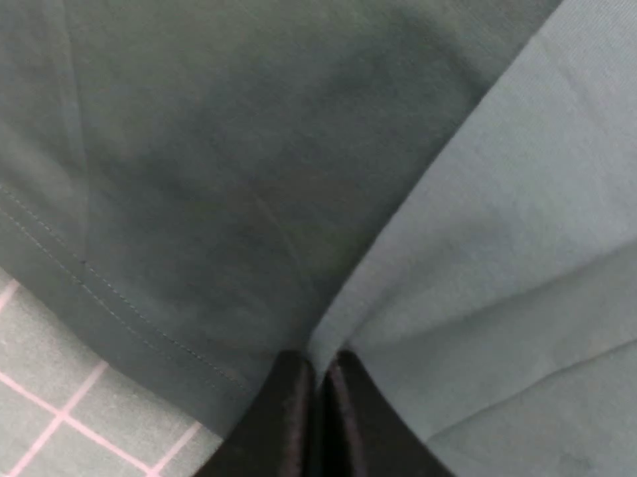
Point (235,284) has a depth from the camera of 19.1cm.
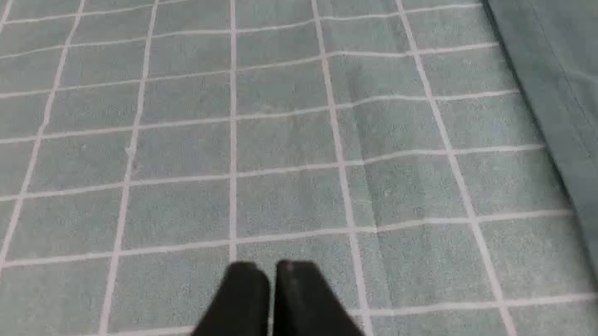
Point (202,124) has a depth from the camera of 36.0cm.
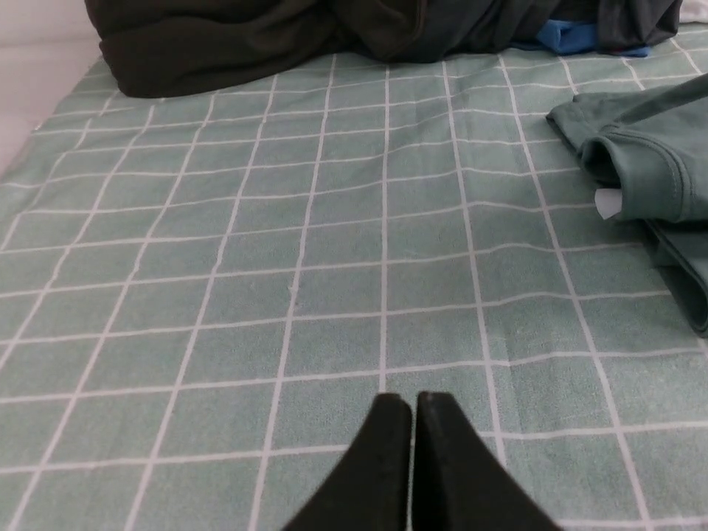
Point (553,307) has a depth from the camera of 31.7cm.
